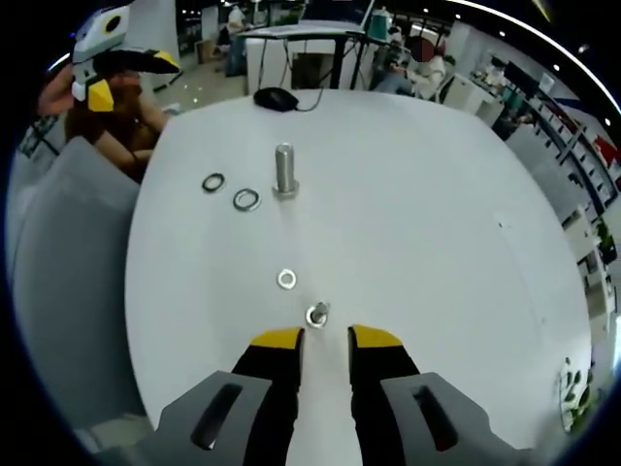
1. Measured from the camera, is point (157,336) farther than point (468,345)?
No
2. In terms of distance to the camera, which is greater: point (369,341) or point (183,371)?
Point (183,371)
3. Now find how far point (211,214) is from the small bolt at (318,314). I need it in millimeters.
Roughly 171 millimeters
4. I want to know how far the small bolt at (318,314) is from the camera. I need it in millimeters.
Roughly 180 millimeters
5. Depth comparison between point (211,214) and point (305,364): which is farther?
Point (211,214)
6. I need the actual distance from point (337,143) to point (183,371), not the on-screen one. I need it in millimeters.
Roughly 376 millimeters
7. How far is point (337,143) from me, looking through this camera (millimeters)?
Roughly 317 millimeters
